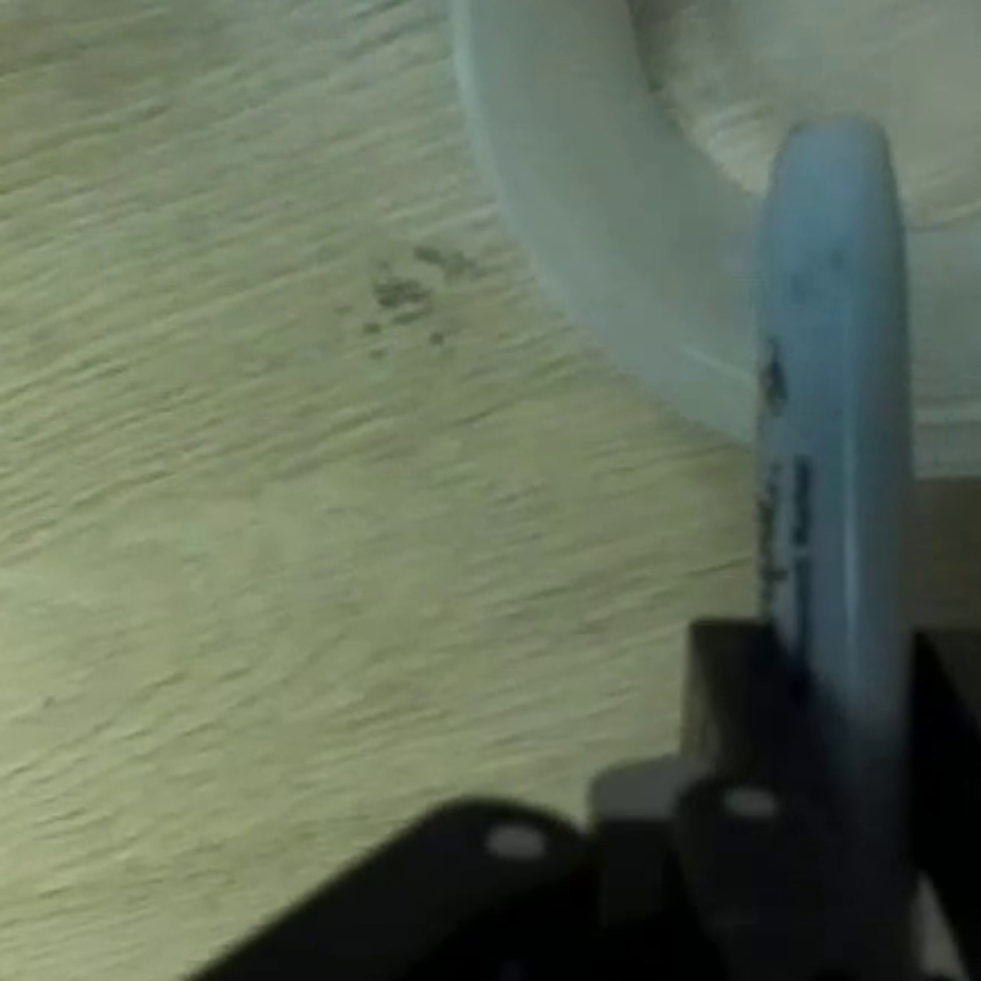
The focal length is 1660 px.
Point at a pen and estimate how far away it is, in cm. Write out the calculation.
Pixel: (830, 331)
Edges: (830, 121), (838, 769)
Apparent size = √((838 − 830)² + (769 − 121)²) = 648 px
True size ≈ 6.6 cm
Depth = focal length × true size / apparent size = 1660 × 6.6 / 648 = 16.9 cm
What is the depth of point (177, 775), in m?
0.337
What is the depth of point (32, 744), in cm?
33.8
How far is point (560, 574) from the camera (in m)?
0.310
